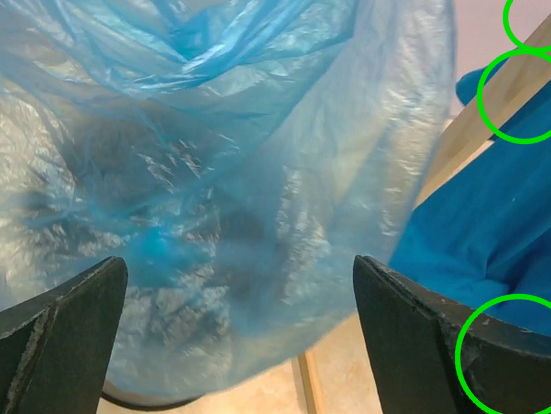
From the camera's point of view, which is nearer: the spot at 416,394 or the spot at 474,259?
The spot at 416,394
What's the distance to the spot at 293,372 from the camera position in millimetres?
About 519 mm
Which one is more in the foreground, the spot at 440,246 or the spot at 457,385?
The spot at 457,385
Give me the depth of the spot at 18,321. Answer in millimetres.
About 78 mm
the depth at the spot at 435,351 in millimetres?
About 90 mm
